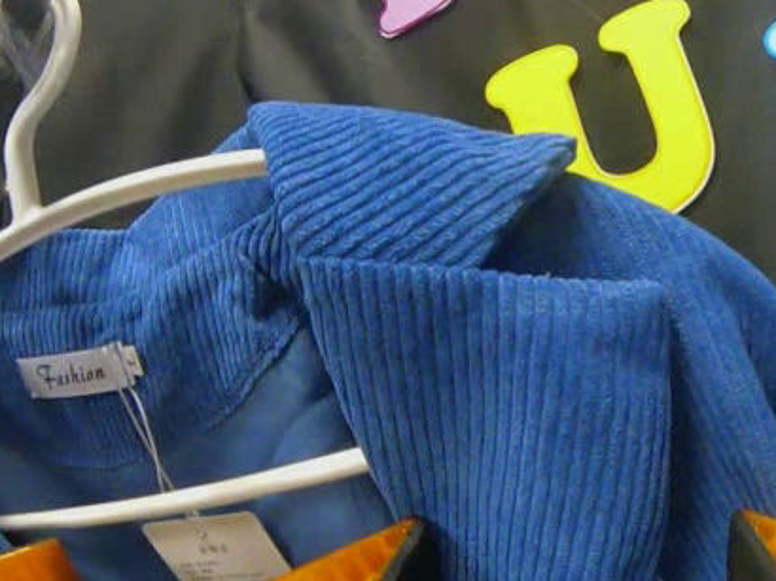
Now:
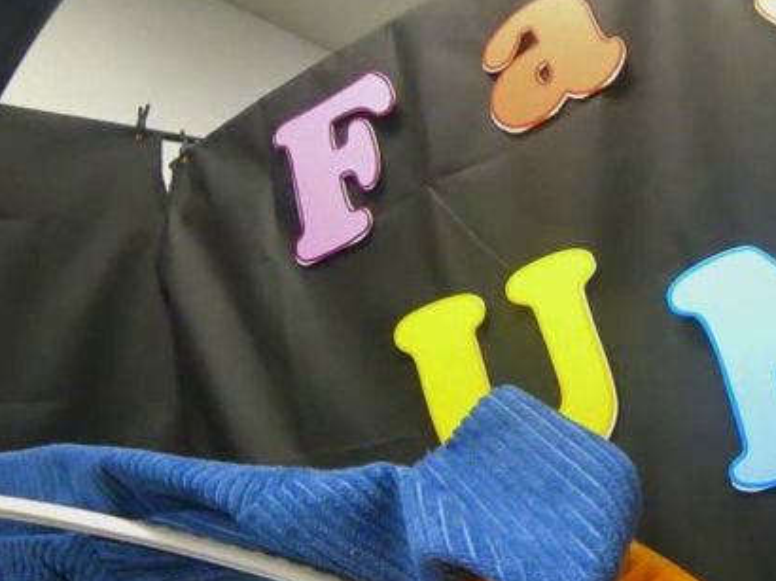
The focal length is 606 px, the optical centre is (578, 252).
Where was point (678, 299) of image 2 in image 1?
[775, 44]
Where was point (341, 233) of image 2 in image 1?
[425, 2]
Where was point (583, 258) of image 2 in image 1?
[677, 5]
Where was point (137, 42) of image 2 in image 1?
out of view
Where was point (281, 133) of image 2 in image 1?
out of view
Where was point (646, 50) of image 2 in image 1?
out of view
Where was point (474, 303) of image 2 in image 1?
[566, 54]
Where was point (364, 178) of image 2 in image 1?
out of view
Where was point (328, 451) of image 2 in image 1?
hidden
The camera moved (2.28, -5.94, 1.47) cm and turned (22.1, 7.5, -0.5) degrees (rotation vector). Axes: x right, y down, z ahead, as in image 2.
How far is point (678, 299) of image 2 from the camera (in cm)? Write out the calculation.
Same point in image 1: (775, 44)
Lens distortion: too large to triangulate
Depth by eye ≈ 66.0 cm
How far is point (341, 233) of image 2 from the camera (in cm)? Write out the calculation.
Same point in image 1: (425, 2)
Lens distortion: too large to triangulate
Depth by eye ≈ 92.0 cm
